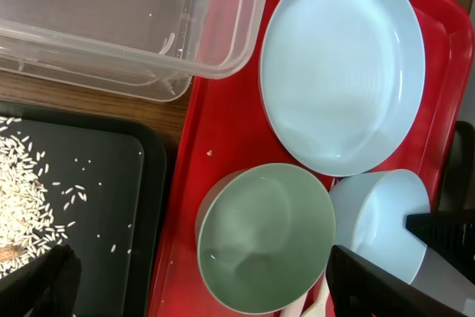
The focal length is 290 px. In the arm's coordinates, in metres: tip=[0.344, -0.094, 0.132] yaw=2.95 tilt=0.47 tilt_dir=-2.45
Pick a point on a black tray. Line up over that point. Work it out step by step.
Black tray: pixel (121, 146)
Spot straight below the gripper: (152, 191)
Error right in the picture ≈ -0.019 m
Error up in the picture ≈ 0.032 m
Picture right, in the arm's axes = (cos(yaw), sin(yaw)) = (cos(2.95), sin(2.95)) = (-0.982, 0.190)
Picture up, in the arm's axes = (-sin(yaw), cos(yaw)) = (-0.190, -0.982)
Move = error right × picture right + error up × picture up = -0.019 × (-0.982, 0.190) + 0.032 × (-0.190, -0.982) = (0.013, -0.035) m
New position = tip + move = (0.344, -0.094) + (0.013, -0.035) = (0.357, -0.129) m
Length of the move = √(0.013² + (-0.035)²) = 0.037 m
Already lined up (within 0.02 m)? 0.037 ≥ 0.02, so no
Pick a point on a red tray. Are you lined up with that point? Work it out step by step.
Red tray: pixel (227, 130)
Spot straight below the gripper: (152, 191)
Error right in the picture ≈ 0.067 m
Error up in the picture ≈ 0.045 m
Picture right, in the arm's axes = (cos(yaw), sin(yaw)) = (cos(2.95), sin(2.95)) = (-0.982, 0.190)
Picture up, in the arm's axes = (-sin(yaw), cos(yaw)) = (-0.190, -0.982)
Move = error right × picture right + error up × picture up = 0.067 × (-0.982, 0.190) + 0.045 × (-0.190, -0.982) = (-0.074, -0.031) m
New position = tip + move = (0.344, -0.094) + (-0.074, -0.031) = (0.270, -0.125) m
Length of the move = √((-0.074)² + (-0.031)²) = 0.080 m
Lined up (within 0.02 m)? 0.080 ≥ 0.02, so no
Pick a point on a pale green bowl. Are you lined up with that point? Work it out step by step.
Pale green bowl: pixel (266, 227)
Spot straight below the gripper: (152, 191)
Error right in the picture ≈ 0.110 m
Error up in the picture ≈ -0.045 m
Picture right, in the arm's axes = (cos(yaw), sin(yaw)) = (cos(2.95), sin(2.95)) = (-0.982, 0.190)
Picture up, in the arm's axes = (-sin(yaw), cos(yaw)) = (-0.190, -0.982)
Move = error right × picture right + error up × picture up = 0.110 × (-0.982, 0.190) + (-0.045) × (-0.190, -0.982) = (-0.099, 0.065) m
New position = tip + move = (0.344, -0.094) + (-0.099, 0.065) = (0.245, -0.029) m
Length of the move = √((-0.099)² + 0.065²) = 0.118 m
Lined up (within 0.02 m)? 0.118 ≥ 0.02, so no
